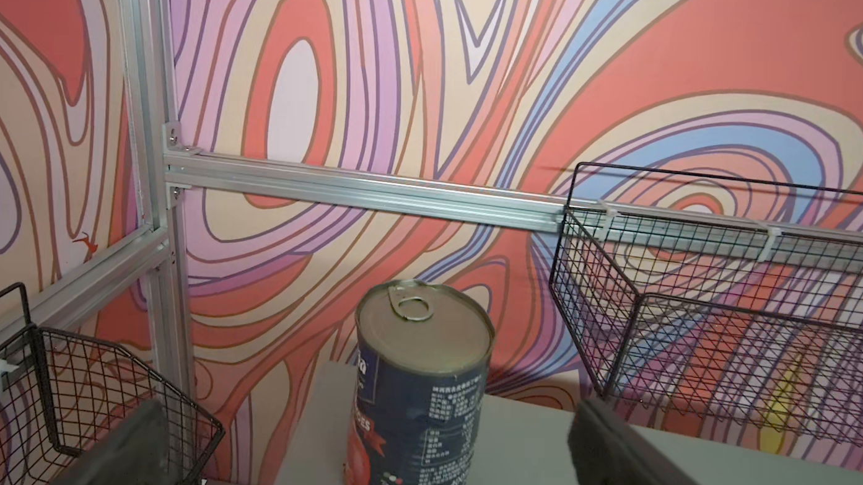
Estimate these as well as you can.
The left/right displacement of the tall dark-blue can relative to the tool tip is 1.0 inches right.
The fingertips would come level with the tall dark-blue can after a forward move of 2.8 inches.
